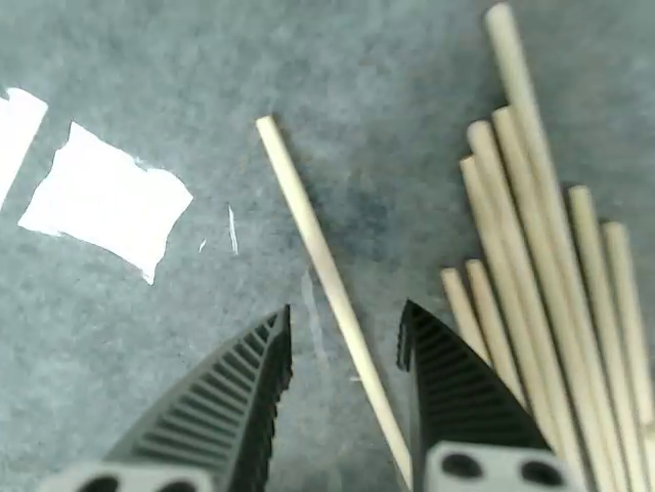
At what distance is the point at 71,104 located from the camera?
127 millimetres

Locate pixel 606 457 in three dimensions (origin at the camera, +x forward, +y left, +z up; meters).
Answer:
(0.170, -0.103, -0.077)

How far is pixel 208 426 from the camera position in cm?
8.6

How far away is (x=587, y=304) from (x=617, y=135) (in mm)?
55

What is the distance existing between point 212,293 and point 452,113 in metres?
0.091

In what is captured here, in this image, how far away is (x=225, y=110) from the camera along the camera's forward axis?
12.9cm

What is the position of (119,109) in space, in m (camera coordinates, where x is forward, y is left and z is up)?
(0.128, 0.057, 0.038)

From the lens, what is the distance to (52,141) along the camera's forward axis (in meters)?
0.130

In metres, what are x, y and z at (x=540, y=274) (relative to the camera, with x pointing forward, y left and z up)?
(0.146, -0.067, -0.009)

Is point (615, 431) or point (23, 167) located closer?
point (23, 167)

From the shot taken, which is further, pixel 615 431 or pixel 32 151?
pixel 615 431

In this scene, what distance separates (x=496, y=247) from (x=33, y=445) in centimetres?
17.2

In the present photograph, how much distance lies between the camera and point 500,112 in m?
0.132

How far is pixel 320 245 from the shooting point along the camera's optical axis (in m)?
0.142

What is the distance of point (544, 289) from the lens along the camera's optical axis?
0.148 metres

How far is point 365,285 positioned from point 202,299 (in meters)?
0.053

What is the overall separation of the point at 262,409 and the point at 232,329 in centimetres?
5.7

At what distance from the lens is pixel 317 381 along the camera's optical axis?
160mm

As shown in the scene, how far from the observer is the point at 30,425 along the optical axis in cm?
16.0

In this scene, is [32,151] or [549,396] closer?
[32,151]

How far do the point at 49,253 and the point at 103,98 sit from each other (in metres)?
0.050
